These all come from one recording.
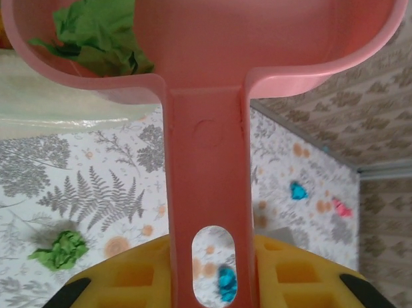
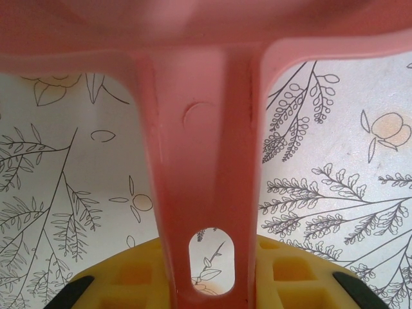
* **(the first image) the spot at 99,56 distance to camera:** 0.103 m
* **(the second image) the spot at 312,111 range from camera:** 0.086 m
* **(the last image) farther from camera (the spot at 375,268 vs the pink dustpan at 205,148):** the spot at 375,268
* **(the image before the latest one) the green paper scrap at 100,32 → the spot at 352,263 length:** 0.935 m
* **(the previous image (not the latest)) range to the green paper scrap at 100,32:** 0.099 m
